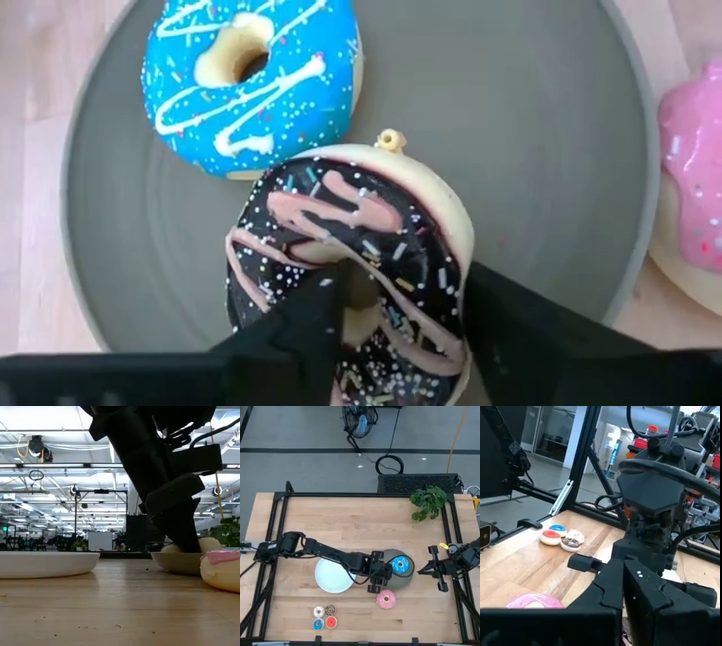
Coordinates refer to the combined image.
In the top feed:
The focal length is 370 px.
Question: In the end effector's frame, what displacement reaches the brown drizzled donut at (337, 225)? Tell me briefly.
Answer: About 1.6 centimeters left, 2.1 centimeters up and 1.5 centimeters back.

